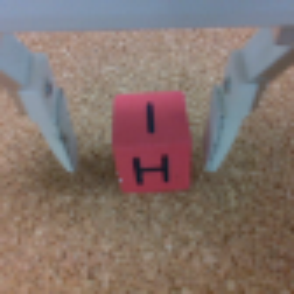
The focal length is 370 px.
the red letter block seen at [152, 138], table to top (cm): 3.9
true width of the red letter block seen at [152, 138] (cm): 3.3
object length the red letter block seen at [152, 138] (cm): 4.7
